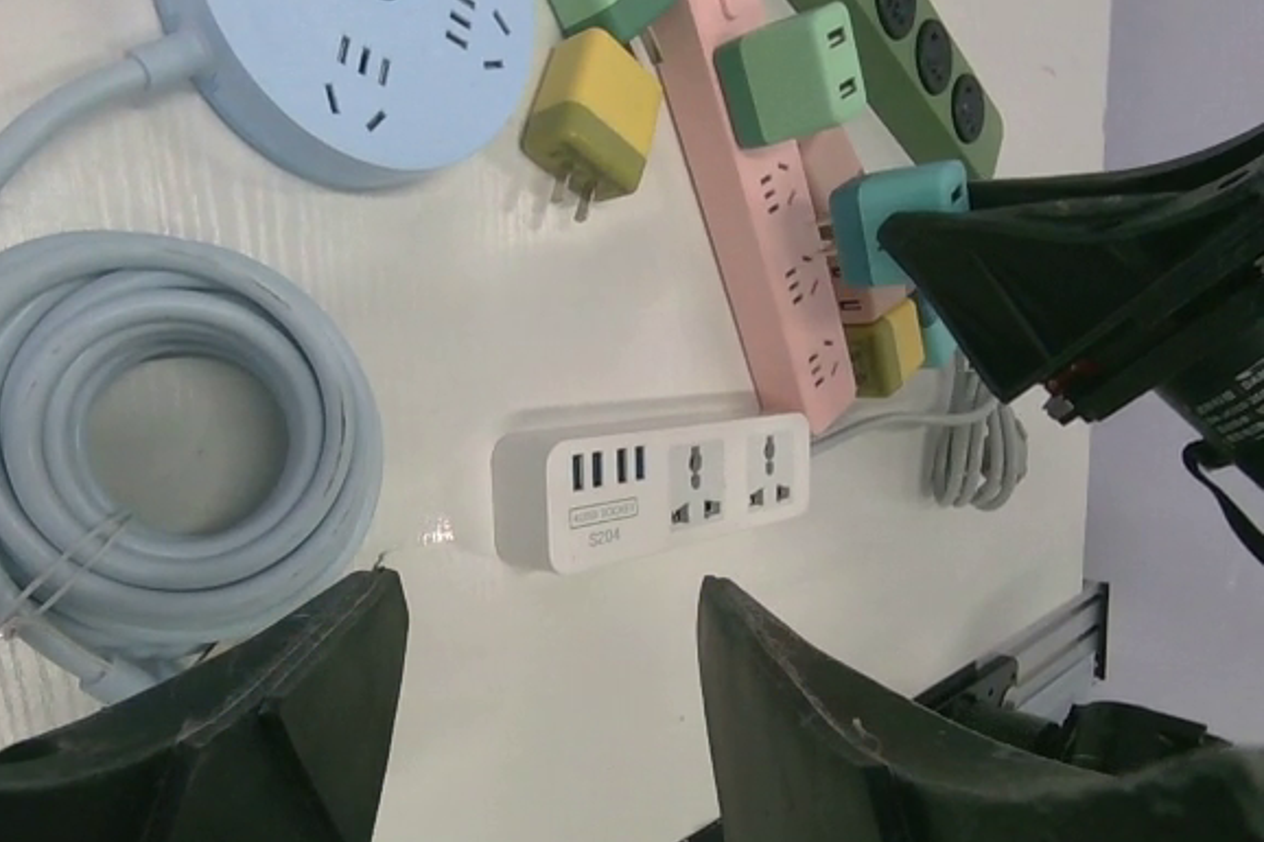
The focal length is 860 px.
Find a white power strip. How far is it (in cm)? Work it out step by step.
Location: (652, 486)
Opposite edges: (648, 430), (653, 550)
Size in pixels = sqrt((653 - 648)**2 + (550 - 430)**2) = 120 px
Physical size ~ 4.6 cm
Depth = focal length * physical size / size in pixels = 860 * 4.6 / 120 = 33.0 cm
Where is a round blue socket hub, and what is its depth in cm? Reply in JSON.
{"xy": [359, 49], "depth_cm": 23.4}
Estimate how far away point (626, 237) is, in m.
0.346
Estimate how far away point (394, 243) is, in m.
0.279
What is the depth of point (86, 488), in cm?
19.8
